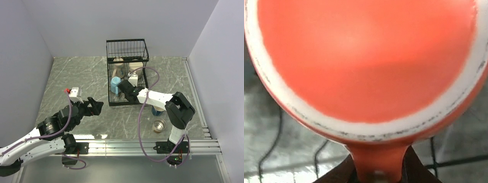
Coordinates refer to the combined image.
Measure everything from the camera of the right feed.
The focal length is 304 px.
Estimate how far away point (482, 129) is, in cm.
20.2
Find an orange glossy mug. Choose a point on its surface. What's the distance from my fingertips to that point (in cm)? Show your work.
Where the fingertips would meet: pixel (384, 146), depth: about 14.9 cm
Orange glossy mug: pixel (371, 25), depth: about 6.6 cm
Ahead = object depth - fingertip depth = 6.6 - 14.9 = -8.3 cm
Right of the fingertips: about 0.0 cm
Down from the fingertips: about -3.6 cm
Straight-line distance = sqrt(ahead^2 + right^2 + down^2) = sqrt((-8.3)^2 + 0.0^2 + (-3.6)^2) = 9.0 cm
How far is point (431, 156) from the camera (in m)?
0.20
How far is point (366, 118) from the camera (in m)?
0.07
